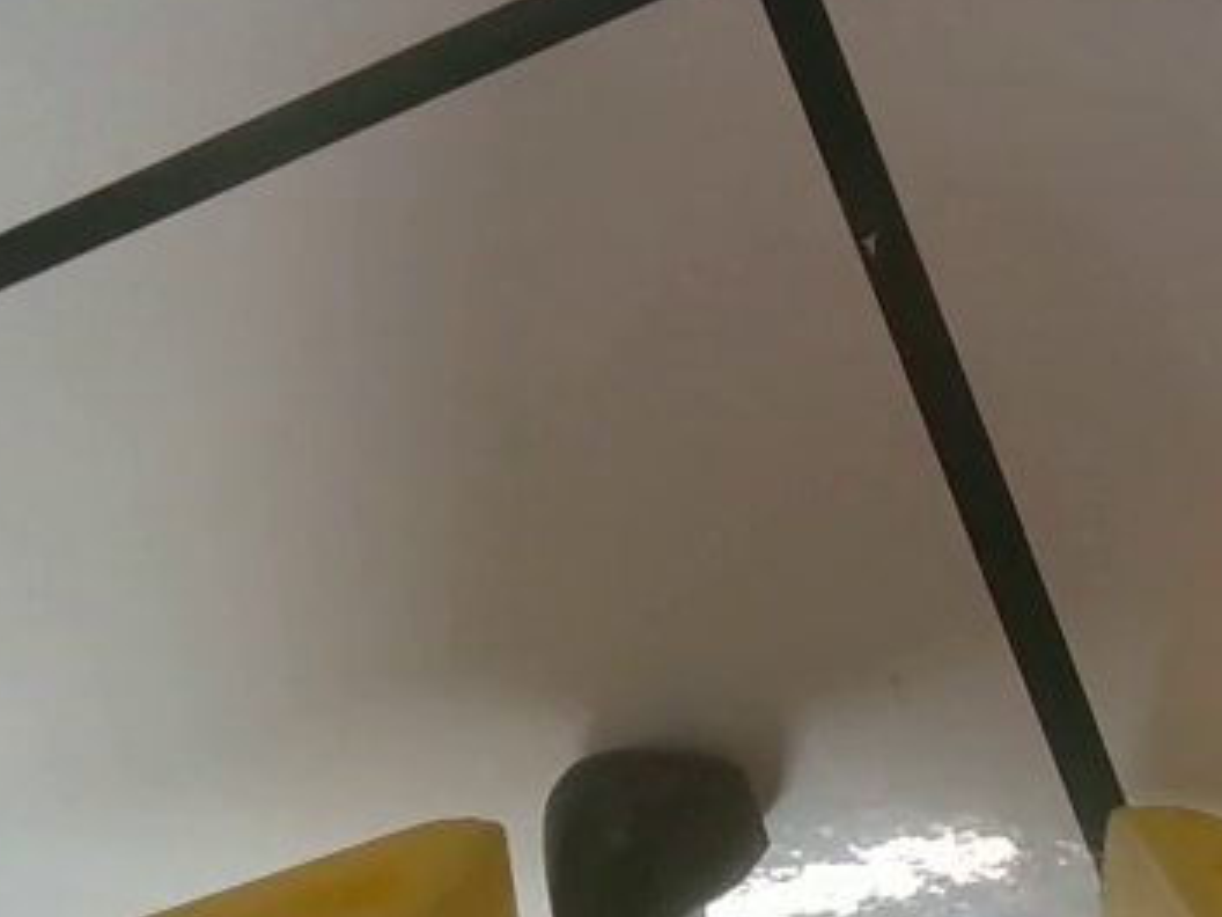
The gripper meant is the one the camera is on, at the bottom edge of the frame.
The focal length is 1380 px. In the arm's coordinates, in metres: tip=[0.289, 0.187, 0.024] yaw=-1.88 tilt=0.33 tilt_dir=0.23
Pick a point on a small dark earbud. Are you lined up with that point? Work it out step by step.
Small dark earbud: pixel (637, 901)
Spot straight below the gripper: (834, 795)
Gap right in the picture ≈ -0.013 m
Gap up in the picture ≈ -0.005 m
Picture right, in the arm's axes = (cos(yaw), sin(yaw)) = (cos(-1.88), sin(-1.88)) = (-0.304, -0.953)
Picture up, in the arm's axes = (-sin(yaw), cos(yaw)) = (0.953, -0.304)
Move = gap right × picture right + gap up × picture up = -0.013 × (-0.304, -0.953) + (-0.005) × (0.953, -0.304) = (-0.001, 0.014) m
Goal = tip + move = (0.289, 0.187) + (-0.001, 0.014) = (0.288, 0.201) m
Distance to move = √((-0.001)² + 0.014²) = 0.014 m
Lined up (within 0.02 m)? 0.014 < 0.02, so yes
